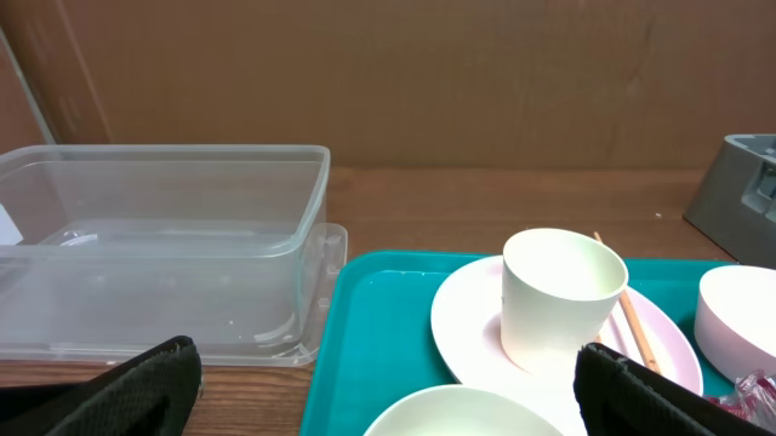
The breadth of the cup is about 66 millimetres.
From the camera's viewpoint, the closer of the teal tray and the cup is the cup.
